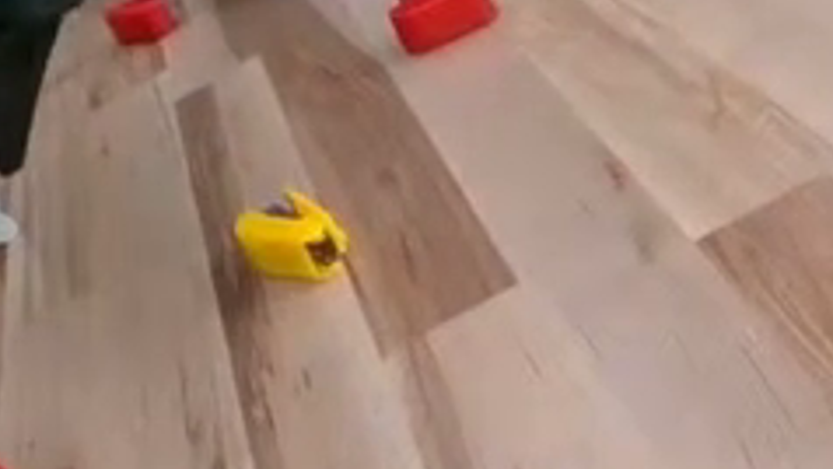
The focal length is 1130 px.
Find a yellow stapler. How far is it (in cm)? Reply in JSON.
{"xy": [288, 236], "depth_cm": 35.7}
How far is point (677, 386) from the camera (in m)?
0.264
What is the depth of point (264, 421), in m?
0.326
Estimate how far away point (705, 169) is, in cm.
31.3
